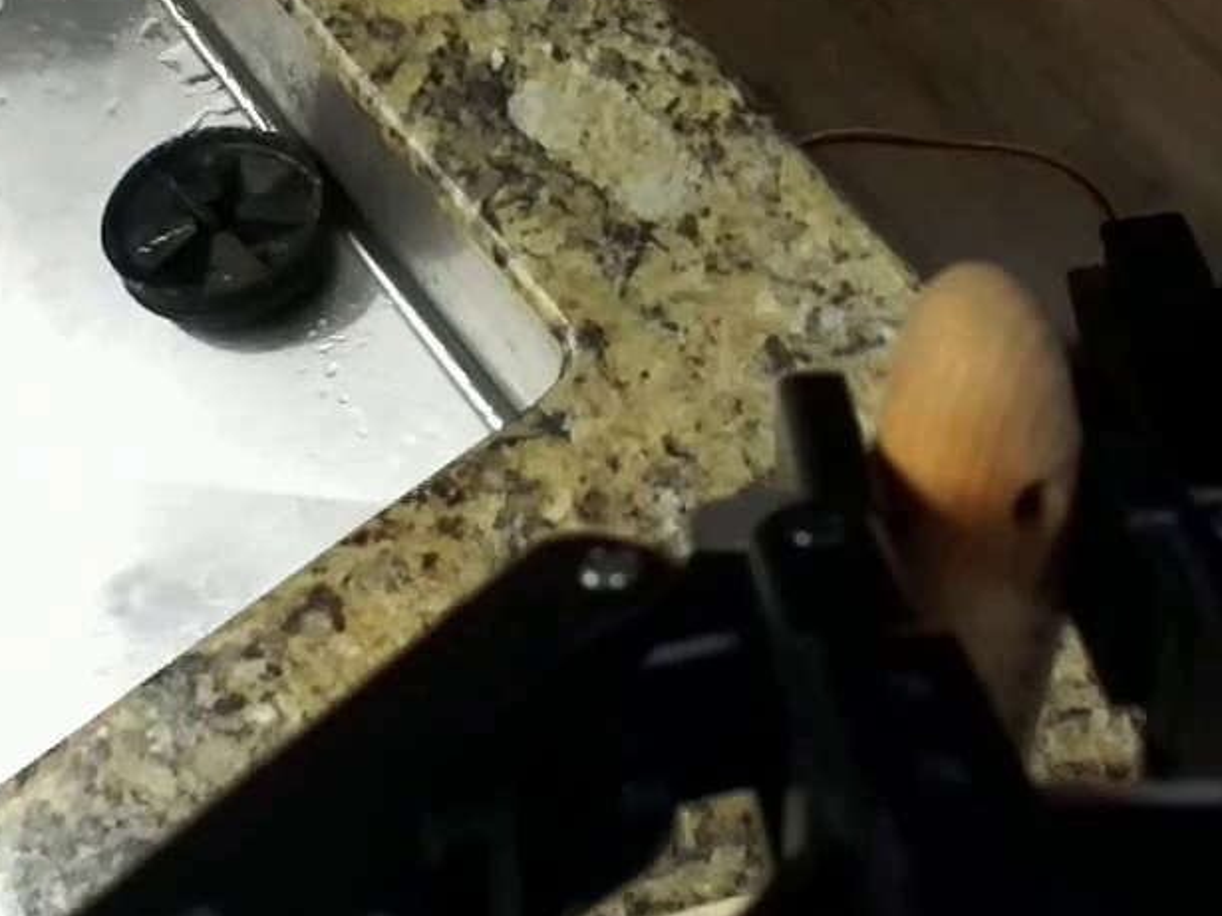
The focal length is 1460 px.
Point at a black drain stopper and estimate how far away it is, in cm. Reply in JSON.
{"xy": [213, 213], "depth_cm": 55.7}
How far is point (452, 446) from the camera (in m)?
0.549
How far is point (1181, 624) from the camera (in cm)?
12.2
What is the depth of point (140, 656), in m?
0.521
